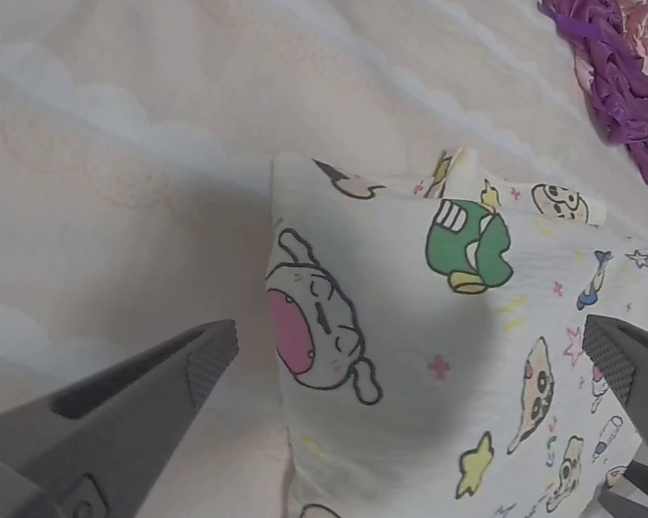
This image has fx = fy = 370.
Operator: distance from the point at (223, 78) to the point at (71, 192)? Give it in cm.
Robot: 6.6 centimeters
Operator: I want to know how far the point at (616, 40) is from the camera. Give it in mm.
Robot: 259 millimeters
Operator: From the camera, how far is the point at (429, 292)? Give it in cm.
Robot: 12.2 centimeters
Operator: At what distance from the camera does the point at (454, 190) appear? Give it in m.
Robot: 0.172 meters
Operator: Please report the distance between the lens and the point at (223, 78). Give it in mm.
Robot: 128 millimeters
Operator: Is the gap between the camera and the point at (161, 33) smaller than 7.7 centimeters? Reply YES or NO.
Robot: NO
